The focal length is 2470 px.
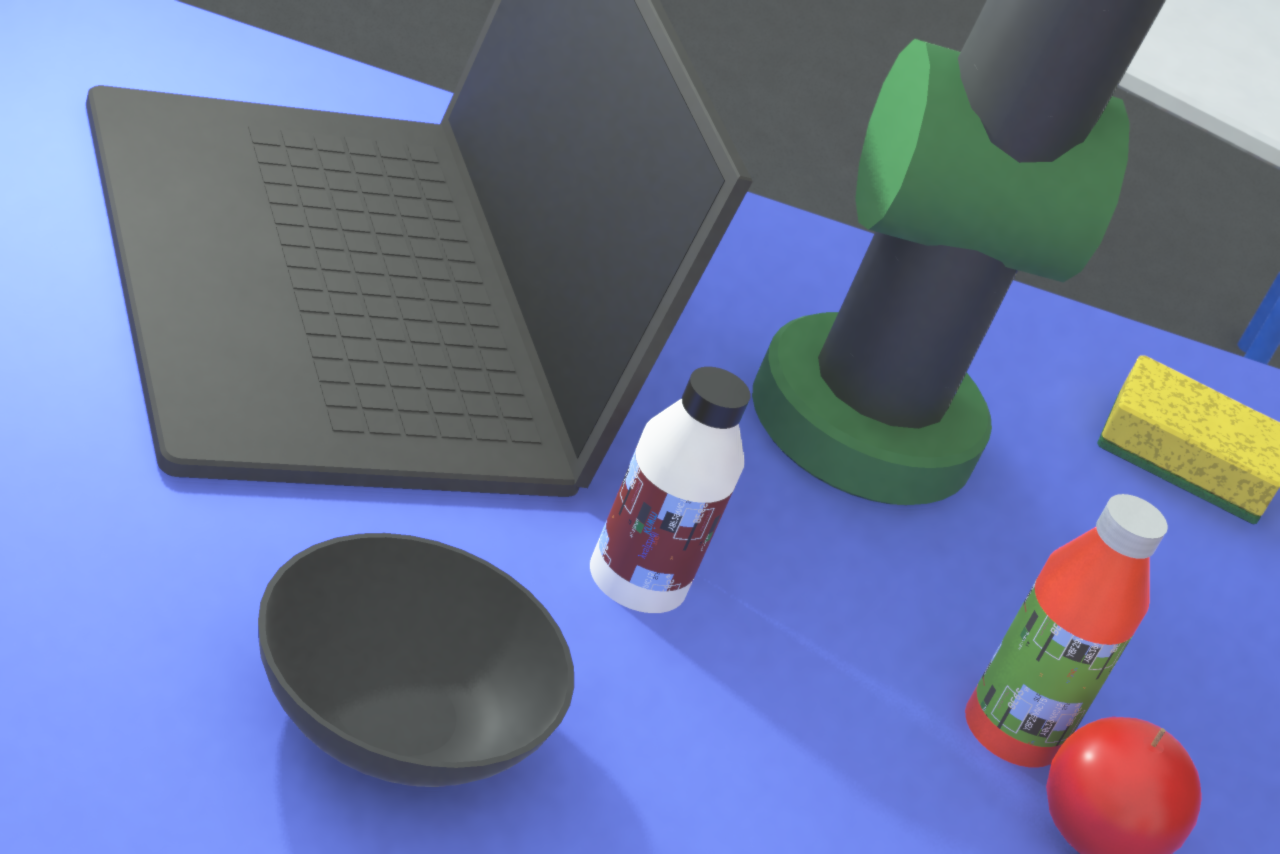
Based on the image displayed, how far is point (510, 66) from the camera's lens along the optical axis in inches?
55.05

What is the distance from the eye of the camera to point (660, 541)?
1.18m

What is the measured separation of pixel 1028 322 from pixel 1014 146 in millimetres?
324

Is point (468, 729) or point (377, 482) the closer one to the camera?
point (468, 729)

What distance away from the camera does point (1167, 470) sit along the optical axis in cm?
144.7

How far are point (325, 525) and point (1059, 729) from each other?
368 millimetres

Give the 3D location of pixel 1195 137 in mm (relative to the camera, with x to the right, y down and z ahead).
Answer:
(858, -447, 3820)

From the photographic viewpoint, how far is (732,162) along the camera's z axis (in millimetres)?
1158

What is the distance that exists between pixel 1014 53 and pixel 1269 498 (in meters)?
0.37

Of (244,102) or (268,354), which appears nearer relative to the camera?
(268,354)

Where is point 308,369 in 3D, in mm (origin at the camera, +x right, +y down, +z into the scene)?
(-168, -29, 1256)

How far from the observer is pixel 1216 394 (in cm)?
147.9

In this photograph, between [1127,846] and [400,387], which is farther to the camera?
[400,387]

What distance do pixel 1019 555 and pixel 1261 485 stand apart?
17.6cm

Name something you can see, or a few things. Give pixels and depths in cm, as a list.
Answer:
- bowl (413,658): 112.9 cm
- bottle (1067,636): 116.4 cm

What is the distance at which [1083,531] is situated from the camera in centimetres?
138.4

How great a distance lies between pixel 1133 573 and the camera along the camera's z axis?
3.776 feet

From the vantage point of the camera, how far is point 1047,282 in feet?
10.93
